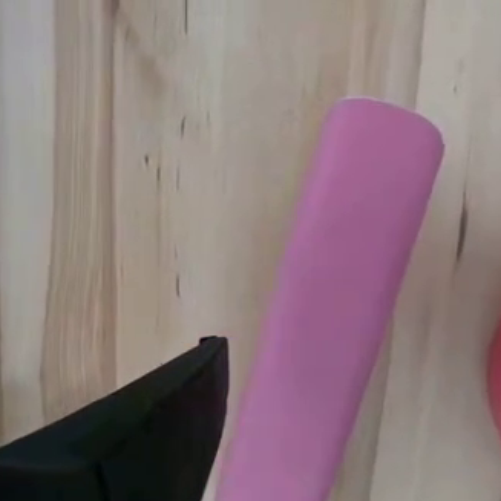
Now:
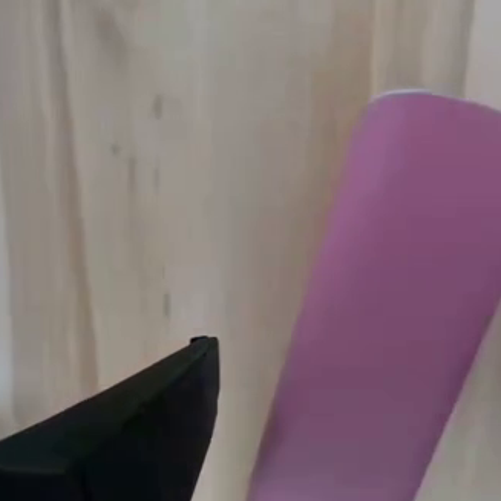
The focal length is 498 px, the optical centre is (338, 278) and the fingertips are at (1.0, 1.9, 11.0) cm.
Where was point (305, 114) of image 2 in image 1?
[295, 137]
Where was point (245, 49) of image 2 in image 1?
[253, 87]
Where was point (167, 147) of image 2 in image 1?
[187, 160]
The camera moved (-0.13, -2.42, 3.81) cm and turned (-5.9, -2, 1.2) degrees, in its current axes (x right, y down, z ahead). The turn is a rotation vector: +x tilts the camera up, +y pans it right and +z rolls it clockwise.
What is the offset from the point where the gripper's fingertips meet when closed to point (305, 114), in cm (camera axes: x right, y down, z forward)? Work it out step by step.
Match in image 1: (295, 137)
Lens distortion: small
Corrected for the turn = (295, 137) rotated by (5.9, 2, -1.2) degrees = (308, 81)
Shift in y = 81 - 114 = -33 px
Pixels from centre = 81 - 278 = -197 px
Depth = (focal length · move down - pixels from centre · move ahead) / shift = (498 · (-2.42) - (-197) · 3.81) / (-33) = (-1205.16 - (-750.57)) / (-33) = -454.59 / (-33) = 13.8 cm
Right of the camera = (x - centre x) · depth / focal length = (305 - 338) · 13.8 / 498 = -0.9 cm
Down from the camera = (y - centre y) · depth / focal length = (114 - 278) · 13.8 / 498 = -4.5 cm
From the fingertips = (right, down, depth) - fingertips = (-0.9, -4.5, 13.8) - (1.0, 1.9, 11.0) = (-1.9, -6.4, 2.8) cm
Between the fingers? no
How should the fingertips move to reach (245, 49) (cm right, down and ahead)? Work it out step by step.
Match in image 1: (253, 87)
Lens distortion: small
Corrected for the turn = (253, 87) rotated by (5.9, 2, -1.2) degrees = (263, 29)
Shift in y = 29 - 49 = -20 px
Pixels from centre = 29 - 278 = -249 px
Depth = (focal length · move down - pixels from centre · move ahead) / shift = (498 · (-2.42) - (-249) · 3.81) / (-20) = (-1205.16 - (-948.69)) / (-20) = -256.47 / (-20) = 12.8 cm
Right of the camera = (x - centre x) · depth / focal length = (245 - 338) · 12.8 / 498 = -2.4 cm
Down from the camera = (y - centre y) · depth / focal length = (49 - 278) · 12.8 / 498 = -5.9 cm
From the fingertips = (right, down, depth) - fingertips = (-2.4, -5.9, 12.8) - (1.0, 1.9, 11.0) = (-3.4, -7.8, 1.8) cm
Between the fingers? no
